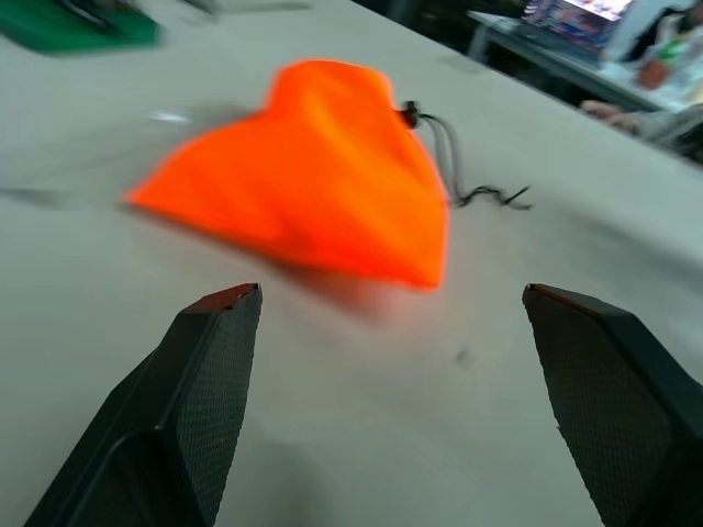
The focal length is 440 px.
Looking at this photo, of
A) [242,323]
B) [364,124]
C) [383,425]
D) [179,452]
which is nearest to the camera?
[179,452]

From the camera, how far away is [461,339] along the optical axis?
0.591ft

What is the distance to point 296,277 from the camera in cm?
17.8

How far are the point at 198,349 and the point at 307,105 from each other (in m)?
0.156

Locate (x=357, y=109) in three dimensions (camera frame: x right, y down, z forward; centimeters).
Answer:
(0.3, -7.8, 21.6)

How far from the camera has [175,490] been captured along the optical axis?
62 millimetres

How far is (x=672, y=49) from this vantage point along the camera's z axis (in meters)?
1.236

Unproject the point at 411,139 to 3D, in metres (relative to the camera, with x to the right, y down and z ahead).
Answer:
(0.030, -0.063, 0.218)

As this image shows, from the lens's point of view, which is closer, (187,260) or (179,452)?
(179,452)

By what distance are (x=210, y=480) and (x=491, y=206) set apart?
0.831 feet

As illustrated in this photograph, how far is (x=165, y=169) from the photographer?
0.188 meters

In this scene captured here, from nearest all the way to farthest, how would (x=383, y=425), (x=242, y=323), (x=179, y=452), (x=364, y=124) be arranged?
(x=179, y=452), (x=242, y=323), (x=383, y=425), (x=364, y=124)

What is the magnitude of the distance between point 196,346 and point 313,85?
0.178 m

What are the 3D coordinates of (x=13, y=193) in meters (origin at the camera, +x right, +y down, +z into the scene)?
(-0.129, -0.027, 0.163)

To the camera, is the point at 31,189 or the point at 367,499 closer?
the point at 367,499

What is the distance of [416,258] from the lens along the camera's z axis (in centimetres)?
17.9

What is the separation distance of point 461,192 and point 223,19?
0.994 feet

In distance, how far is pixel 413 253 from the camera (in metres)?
0.179

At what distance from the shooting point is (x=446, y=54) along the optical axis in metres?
0.579

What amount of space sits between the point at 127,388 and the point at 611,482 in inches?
3.06

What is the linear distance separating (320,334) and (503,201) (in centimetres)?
18.9

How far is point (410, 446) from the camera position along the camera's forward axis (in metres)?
0.133
